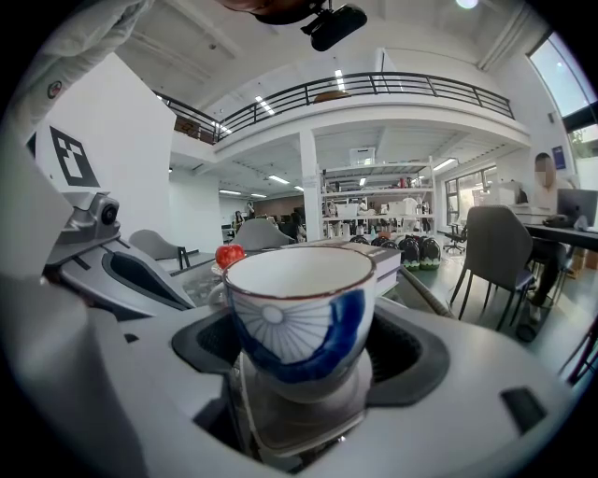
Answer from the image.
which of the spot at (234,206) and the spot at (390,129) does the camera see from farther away spot at (234,206)
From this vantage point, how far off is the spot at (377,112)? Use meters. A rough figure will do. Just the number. 1.8
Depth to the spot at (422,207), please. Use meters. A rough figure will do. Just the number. 1.9
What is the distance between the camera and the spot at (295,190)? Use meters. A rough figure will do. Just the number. 4.7
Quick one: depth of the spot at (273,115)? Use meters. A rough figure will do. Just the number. 2.3
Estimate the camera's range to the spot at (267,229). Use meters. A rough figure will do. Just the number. 1.1
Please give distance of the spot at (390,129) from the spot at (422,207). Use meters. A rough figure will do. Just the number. 1.9
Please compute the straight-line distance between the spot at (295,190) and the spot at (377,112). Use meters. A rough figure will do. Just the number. 3.3
